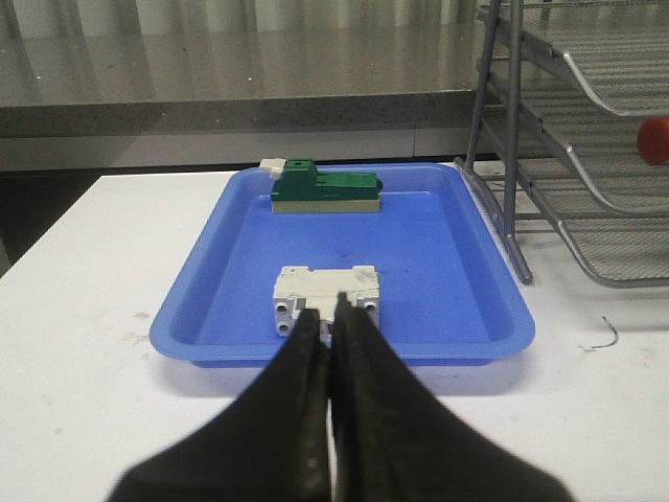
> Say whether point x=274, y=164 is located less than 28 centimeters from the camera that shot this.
Nope
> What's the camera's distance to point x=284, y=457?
Point x=284, y=457 lies at roughly 6.3 centimeters from the camera.
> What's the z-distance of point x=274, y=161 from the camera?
In camera coordinates, point x=274, y=161 has a depth of 57.2 centimeters.
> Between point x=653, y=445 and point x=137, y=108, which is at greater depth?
Looking at point x=653, y=445 and point x=137, y=108, the one further back is point x=137, y=108.
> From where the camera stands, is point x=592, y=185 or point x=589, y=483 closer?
Between point x=592, y=185 and point x=589, y=483, the one more in the foreground is point x=589, y=483.
